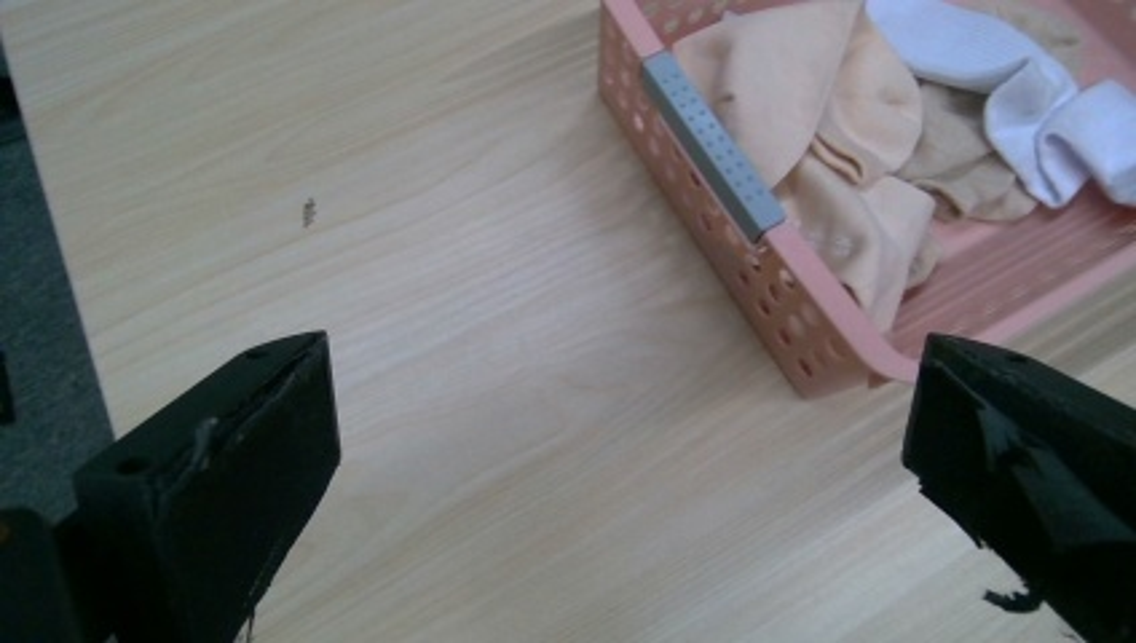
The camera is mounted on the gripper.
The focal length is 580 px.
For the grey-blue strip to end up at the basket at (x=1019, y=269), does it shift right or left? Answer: Right.
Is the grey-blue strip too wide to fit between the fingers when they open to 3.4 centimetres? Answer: Nope.
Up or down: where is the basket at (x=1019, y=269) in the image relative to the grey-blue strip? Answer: Down.
